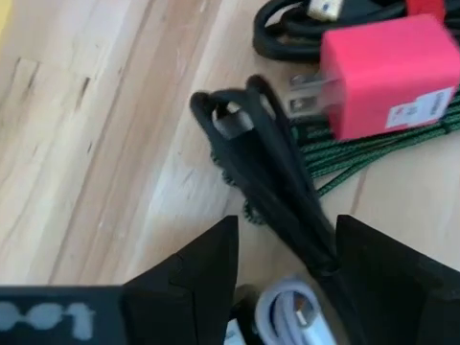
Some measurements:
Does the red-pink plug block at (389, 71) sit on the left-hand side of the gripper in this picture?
no
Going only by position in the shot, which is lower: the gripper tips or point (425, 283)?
point (425, 283)
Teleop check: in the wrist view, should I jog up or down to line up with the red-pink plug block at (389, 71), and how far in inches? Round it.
up by 2 in
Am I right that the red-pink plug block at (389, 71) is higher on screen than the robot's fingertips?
yes
